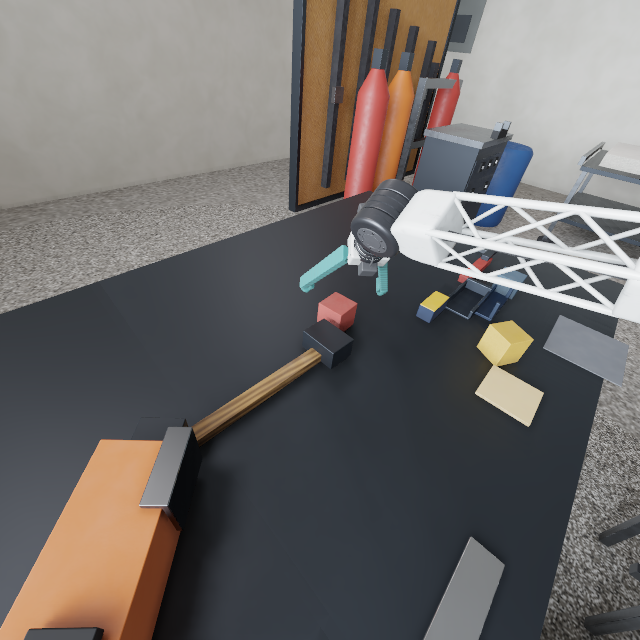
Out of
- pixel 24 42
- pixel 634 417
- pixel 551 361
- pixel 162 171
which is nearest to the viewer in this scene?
pixel 551 361

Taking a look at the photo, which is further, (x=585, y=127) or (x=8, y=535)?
(x=585, y=127)

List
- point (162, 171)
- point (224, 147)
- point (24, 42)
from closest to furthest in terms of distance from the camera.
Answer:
point (24, 42) → point (162, 171) → point (224, 147)

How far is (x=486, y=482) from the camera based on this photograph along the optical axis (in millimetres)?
628

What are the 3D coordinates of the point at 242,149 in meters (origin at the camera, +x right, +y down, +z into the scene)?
(-1.143, -2.515, 4.653)

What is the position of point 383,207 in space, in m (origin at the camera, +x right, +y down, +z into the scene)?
(0.093, -0.164, 0.460)

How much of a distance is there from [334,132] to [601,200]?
3.571 metres

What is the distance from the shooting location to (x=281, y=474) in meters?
0.605

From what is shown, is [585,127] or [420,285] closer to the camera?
[420,285]

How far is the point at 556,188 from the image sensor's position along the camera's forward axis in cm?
519.7

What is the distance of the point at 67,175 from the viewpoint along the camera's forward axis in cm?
331.7

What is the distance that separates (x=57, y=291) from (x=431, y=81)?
3811 mm

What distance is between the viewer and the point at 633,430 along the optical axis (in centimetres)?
177.9

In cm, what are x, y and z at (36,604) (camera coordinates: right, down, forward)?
(-32.2, 32.3, 35.8)

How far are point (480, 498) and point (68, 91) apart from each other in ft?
14.505

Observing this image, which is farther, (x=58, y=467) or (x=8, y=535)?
(x=58, y=467)

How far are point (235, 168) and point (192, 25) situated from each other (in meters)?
1.569

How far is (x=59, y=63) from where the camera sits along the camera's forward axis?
2.883m

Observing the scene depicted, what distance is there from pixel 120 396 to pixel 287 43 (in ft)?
17.788

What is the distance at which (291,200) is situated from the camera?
3205 mm

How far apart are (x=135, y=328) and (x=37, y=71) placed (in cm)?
358.3

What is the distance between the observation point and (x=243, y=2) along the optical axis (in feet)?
12.227

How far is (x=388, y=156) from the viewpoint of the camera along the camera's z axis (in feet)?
9.866
